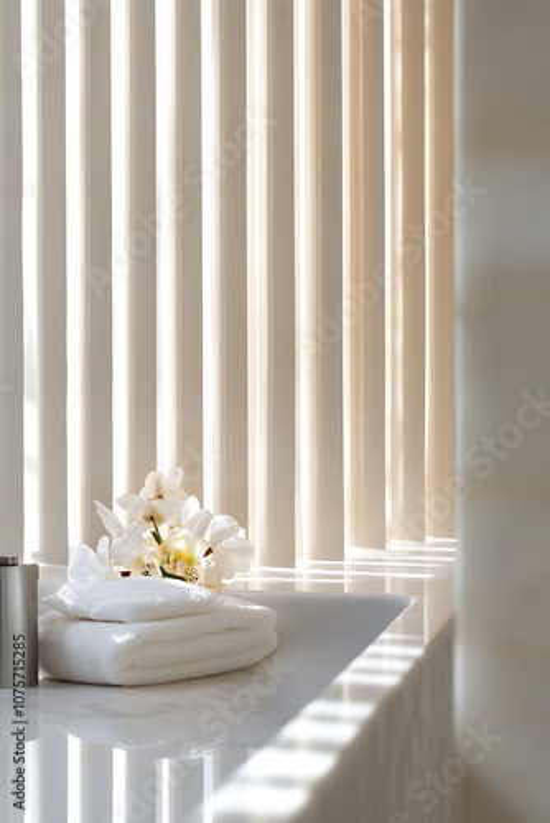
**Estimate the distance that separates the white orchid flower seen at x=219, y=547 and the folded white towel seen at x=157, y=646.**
Measured point to point, the white orchid flower seen at x=219, y=547 and the folded white towel seen at x=157, y=646 are 1.0 feet apart.

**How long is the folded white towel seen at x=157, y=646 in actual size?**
Based on the photo, the length of the folded white towel seen at x=157, y=646 is estimated at 0.8 feet.

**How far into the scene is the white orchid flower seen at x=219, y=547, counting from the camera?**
Seen from the camera, the white orchid flower seen at x=219, y=547 lies at a depth of 7.4 feet.

